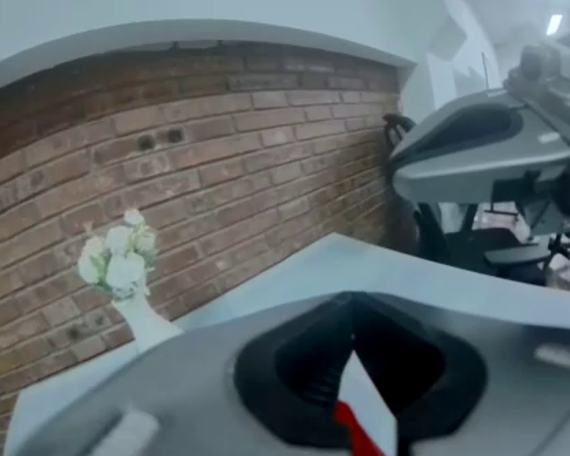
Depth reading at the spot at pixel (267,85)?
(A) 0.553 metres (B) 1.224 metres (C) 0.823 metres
A
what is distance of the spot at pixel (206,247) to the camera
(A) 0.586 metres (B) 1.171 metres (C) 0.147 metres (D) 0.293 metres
A
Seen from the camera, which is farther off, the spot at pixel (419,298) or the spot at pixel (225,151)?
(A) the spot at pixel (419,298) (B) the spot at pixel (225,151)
B
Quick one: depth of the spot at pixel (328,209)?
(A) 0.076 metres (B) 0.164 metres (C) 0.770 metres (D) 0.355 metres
C
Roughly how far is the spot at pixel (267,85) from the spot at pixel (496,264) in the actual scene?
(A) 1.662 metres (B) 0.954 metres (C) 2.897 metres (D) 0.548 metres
B
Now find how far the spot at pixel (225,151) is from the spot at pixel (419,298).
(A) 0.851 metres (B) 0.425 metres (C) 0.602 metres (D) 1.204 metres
C
